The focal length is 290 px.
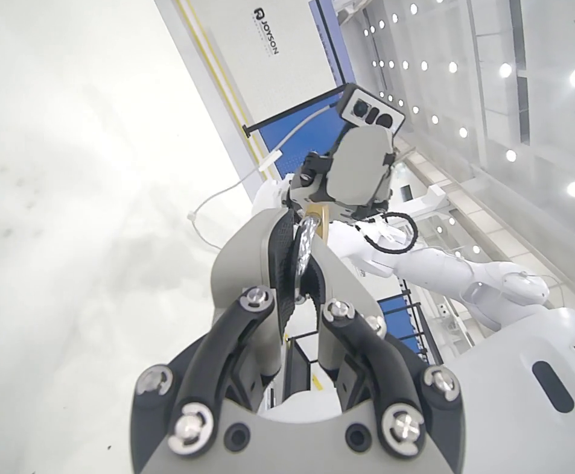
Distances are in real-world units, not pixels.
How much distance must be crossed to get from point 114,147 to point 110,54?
140mm

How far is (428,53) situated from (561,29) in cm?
296.1

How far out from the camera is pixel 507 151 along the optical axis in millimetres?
4789

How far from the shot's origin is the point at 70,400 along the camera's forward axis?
0.22 meters

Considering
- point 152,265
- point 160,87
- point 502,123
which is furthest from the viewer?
point 502,123

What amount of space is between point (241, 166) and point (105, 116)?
2639 mm

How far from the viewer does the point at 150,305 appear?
322 mm

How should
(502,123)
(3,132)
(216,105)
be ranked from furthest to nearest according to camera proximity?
(502,123), (216,105), (3,132)

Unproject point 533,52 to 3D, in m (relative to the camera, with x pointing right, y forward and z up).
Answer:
(3.404, 3.605, 2.577)

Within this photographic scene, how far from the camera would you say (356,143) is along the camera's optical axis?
206 mm

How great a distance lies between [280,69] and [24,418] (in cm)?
284.8

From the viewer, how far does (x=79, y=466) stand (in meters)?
0.21

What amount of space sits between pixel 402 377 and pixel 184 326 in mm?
348

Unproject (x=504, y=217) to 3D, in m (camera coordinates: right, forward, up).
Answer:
(4.236, 5.313, 0.383)

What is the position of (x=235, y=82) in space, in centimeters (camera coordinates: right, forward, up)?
(-47.7, 265.4, 142.0)

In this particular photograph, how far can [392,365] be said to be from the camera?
7.3 cm

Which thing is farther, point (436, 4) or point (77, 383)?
point (436, 4)

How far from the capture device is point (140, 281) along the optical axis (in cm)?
31.8

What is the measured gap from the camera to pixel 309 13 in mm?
2277

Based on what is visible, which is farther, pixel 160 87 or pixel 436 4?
pixel 436 4

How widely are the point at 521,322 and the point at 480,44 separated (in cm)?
593.7

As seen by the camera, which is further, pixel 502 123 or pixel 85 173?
pixel 502 123

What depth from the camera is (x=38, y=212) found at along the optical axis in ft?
0.76
